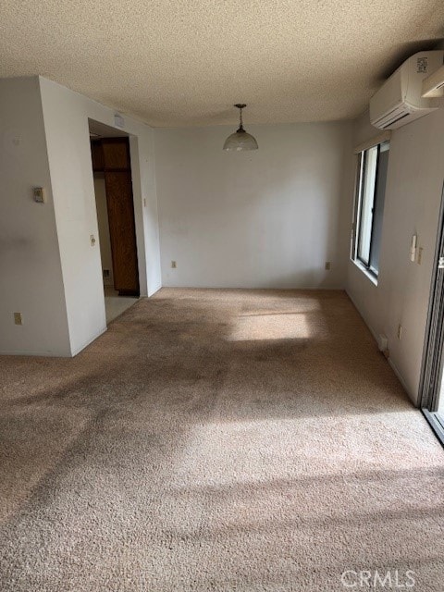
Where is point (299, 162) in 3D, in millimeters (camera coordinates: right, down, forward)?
(1078, -1866, 5504)

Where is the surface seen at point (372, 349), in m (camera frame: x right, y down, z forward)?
(1.37, 0.49, 3.60)

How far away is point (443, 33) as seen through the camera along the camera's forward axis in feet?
7.11

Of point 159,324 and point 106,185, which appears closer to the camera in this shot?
point 159,324

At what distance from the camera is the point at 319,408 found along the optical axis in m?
2.65

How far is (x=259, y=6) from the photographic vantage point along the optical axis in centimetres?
183

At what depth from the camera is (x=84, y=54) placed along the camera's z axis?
246 centimetres

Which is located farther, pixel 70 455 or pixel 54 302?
pixel 54 302

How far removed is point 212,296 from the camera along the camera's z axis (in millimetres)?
5586

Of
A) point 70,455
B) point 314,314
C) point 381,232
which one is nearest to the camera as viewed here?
point 70,455

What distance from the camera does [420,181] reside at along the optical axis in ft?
8.73

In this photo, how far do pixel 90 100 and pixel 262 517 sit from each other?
371cm

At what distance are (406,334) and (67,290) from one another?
276 centimetres

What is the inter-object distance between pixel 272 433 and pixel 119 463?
90cm

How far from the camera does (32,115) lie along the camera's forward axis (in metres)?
3.02

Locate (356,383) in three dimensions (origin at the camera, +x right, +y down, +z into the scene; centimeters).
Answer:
(102, 66, 298)

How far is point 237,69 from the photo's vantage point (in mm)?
2824

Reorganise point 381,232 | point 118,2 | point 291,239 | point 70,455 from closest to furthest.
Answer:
point 118,2, point 70,455, point 381,232, point 291,239

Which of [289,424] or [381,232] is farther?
[381,232]

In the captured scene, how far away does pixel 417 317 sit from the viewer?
265 centimetres

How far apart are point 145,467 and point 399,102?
266cm

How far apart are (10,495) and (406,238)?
2954mm

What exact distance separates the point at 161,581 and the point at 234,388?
1.54 metres
